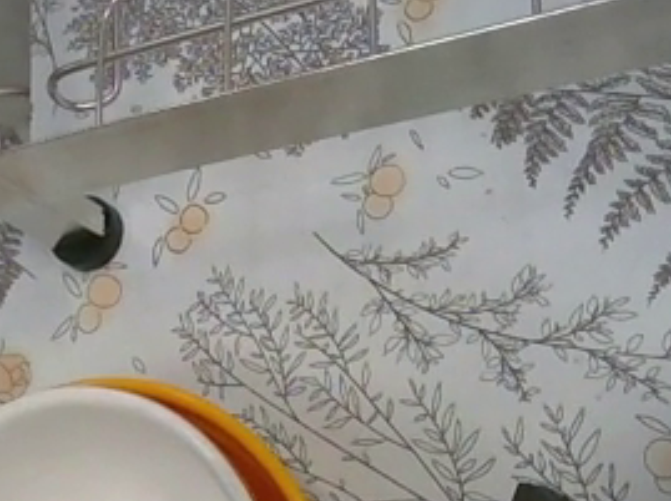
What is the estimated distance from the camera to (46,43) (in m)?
0.34

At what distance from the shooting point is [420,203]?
0.28 m

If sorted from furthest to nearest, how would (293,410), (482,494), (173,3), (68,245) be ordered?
(173,3) > (68,245) > (293,410) > (482,494)

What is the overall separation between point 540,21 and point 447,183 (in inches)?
3.28

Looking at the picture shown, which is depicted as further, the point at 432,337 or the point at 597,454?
the point at 432,337

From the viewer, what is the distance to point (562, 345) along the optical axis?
0.25m

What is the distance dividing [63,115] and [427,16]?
0.12 metres

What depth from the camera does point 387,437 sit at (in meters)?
0.26

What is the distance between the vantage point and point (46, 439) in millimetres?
230

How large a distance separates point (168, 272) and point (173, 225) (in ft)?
0.05

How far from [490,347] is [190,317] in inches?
3.53

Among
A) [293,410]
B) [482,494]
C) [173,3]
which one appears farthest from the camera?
[173,3]

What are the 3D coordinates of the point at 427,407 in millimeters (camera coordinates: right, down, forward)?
(24, 42, 260)

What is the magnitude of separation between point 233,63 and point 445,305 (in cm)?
10.6

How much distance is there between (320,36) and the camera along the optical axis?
306 mm

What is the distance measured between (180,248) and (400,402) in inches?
3.37

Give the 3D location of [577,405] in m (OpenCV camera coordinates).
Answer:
(0.060, 0.039, 0.247)

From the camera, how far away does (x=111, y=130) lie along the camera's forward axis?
23.0cm

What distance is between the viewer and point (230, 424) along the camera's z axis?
0.22 meters

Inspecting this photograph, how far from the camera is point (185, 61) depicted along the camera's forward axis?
0.32 meters

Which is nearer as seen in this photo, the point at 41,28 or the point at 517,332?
the point at 517,332

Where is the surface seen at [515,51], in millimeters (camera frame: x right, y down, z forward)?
(35, -39, 206)

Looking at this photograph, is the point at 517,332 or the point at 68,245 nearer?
the point at 517,332
